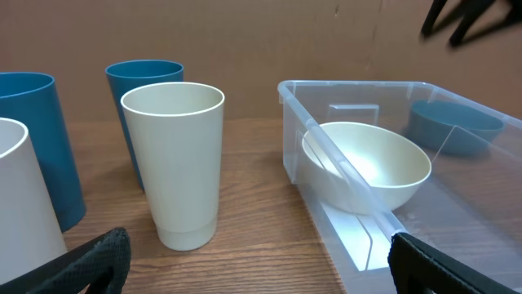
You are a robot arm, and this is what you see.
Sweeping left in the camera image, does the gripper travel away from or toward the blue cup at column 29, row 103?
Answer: Toward.
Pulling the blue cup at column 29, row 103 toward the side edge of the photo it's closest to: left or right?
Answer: Left.
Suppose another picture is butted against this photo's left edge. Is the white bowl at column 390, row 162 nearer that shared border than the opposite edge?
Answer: No.
